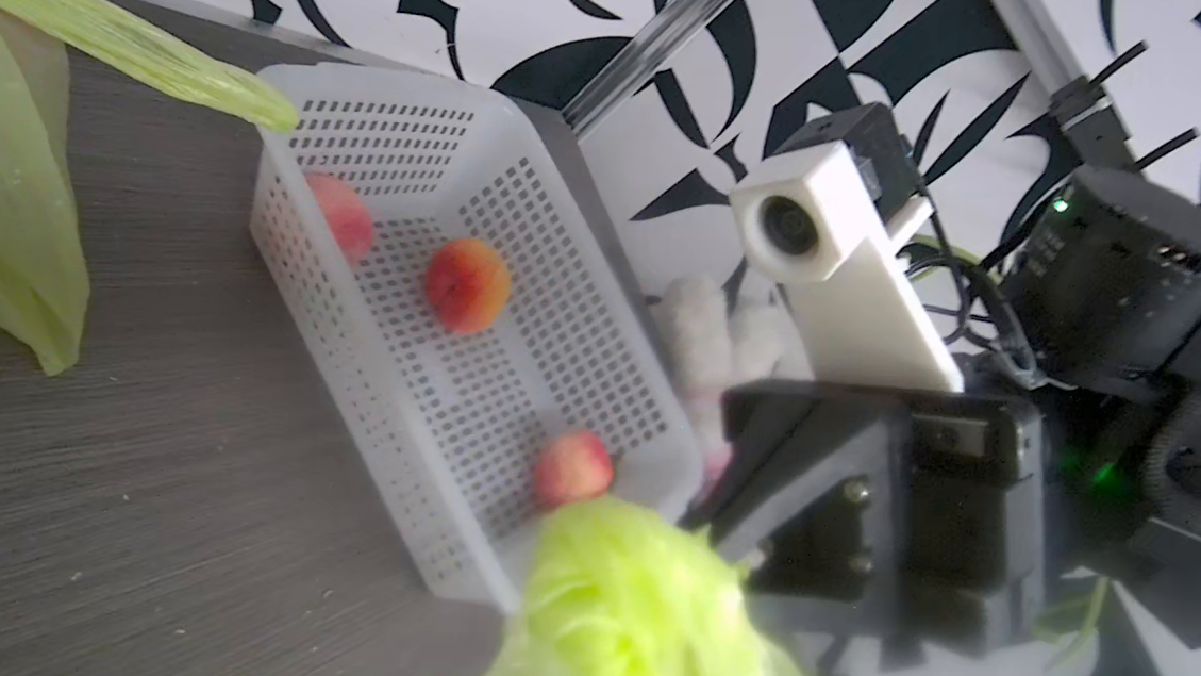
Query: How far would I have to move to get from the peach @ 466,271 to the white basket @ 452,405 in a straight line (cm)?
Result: 9.7
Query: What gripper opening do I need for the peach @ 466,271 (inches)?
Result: 2.6
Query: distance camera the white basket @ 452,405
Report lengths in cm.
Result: 55.5
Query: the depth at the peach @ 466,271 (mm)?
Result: 547
